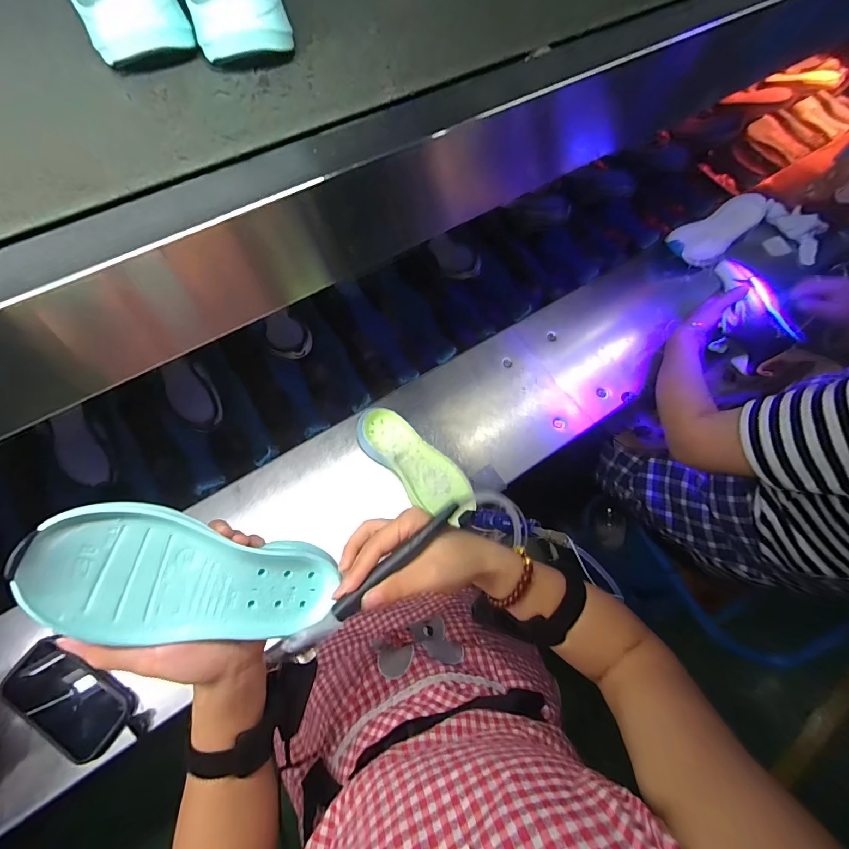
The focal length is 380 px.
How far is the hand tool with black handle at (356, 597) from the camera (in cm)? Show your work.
Edges: (267, 662), (458, 508)
Actual size across the view ≈ 18.2 cm
Size in the image = sqrt((458 - 267)^2 + (662 - 508)^2) = 245 px
Depth = focal length * actual size / size in the image = 380 * 18.2 / 245 = 28.2 cm
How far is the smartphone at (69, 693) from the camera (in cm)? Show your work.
Edges: (21, 657), (117, 739)
Actual size across the view ≈ 15.9 cm
Size in the image = sqrt((117 - 21)^2 + (739 - 657)^2) = 126 px
Depth = focal length * actual size / size in the image = 380 * 15.9 / 126 = 48.0 cm
